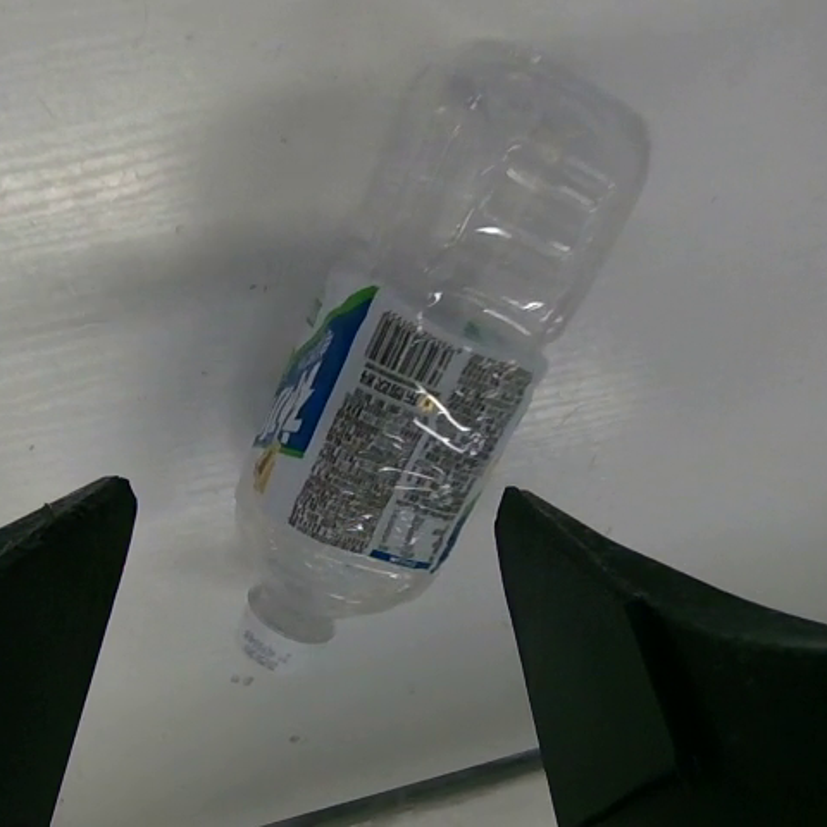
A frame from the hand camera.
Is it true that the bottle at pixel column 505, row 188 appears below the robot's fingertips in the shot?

No.

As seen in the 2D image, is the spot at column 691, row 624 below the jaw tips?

Yes.

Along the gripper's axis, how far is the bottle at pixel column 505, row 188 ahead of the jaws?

Roughly 122 mm.

